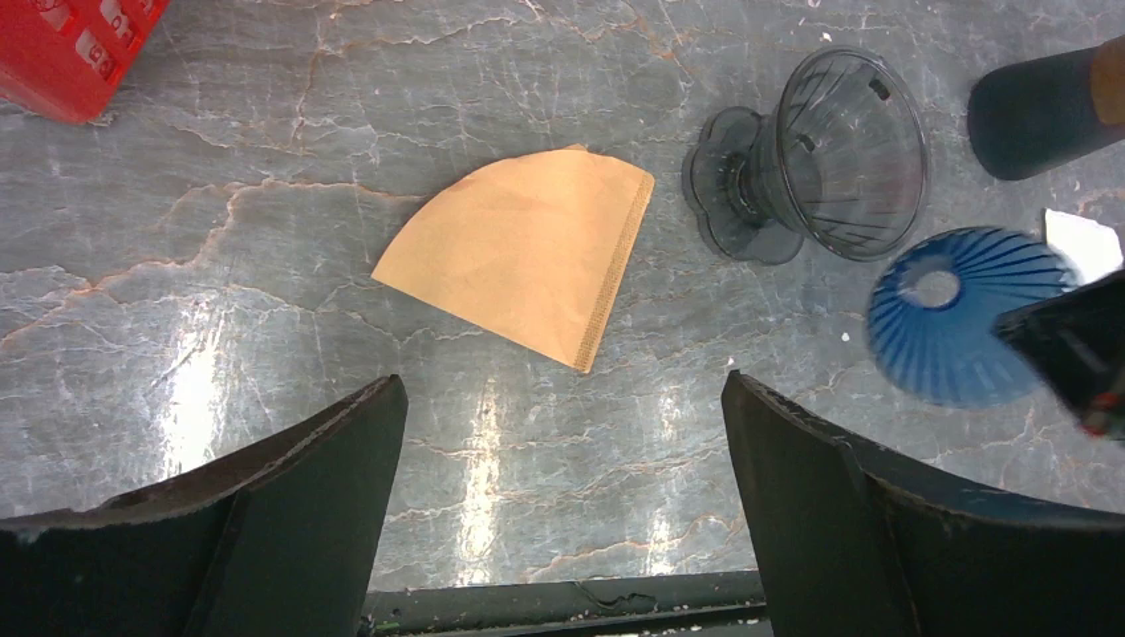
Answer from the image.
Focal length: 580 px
the brown paper coffee filter seen at (510, 251) grasp width = 10 centimeters
